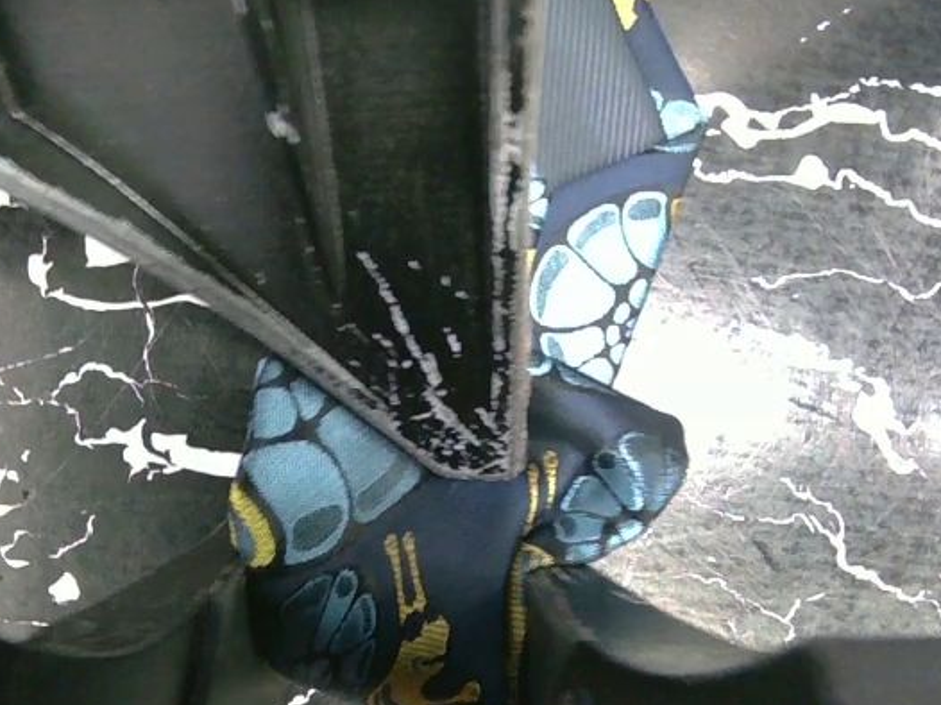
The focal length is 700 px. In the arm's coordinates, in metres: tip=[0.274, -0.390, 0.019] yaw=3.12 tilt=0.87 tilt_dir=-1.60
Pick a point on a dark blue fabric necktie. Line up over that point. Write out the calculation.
Dark blue fabric necktie: pixel (419, 573)
Going straight down, the gripper lands at: (394, 508)
Offset right in the image: about 0.003 m
Offset up in the image: about -0.004 m
Image right, in the arm's axes = (cos(yaw), sin(yaw)) = (cos(3.12), sin(3.12)) = (-1.000, 0.022)
Image up, in the arm's axes = (-sin(yaw), cos(yaw)) = (-0.022, -1.000)
Move = offset right * image right + offset up * image up = 0.003 * (-1.000, 0.022) + (-0.004) * (-0.022, -1.000) = (-0.003, 0.004) m
Target = tip + move = (0.274, -0.390) + (-0.003, 0.004) = (0.271, -0.386) m
Distance to move = sqrt((-0.003)^2 + 0.004^2) = 0.005 m
Lined up before the move (within 0.02 m)? 0.005 < 0.02, so yes
